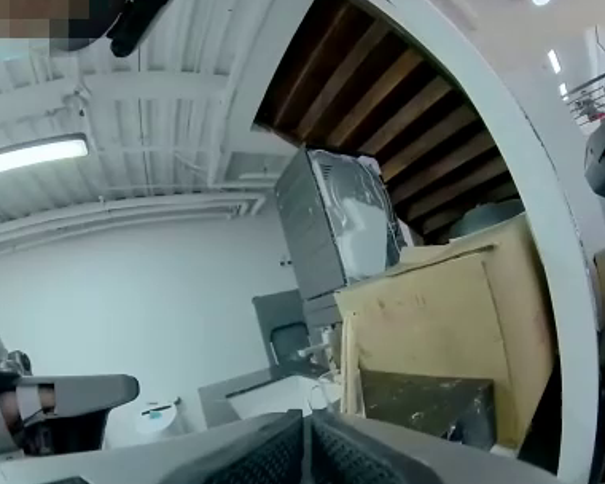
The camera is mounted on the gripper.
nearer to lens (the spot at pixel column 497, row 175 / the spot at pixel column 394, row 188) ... the spot at pixel column 497, row 175
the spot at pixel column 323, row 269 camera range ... 1.29 metres
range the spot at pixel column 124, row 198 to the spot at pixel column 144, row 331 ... 1.59 metres
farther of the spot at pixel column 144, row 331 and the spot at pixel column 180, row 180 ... the spot at pixel column 180, row 180
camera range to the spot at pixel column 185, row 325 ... 2.33 metres
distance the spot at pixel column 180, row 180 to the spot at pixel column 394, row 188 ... 2.37 metres
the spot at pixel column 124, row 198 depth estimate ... 2.54 metres
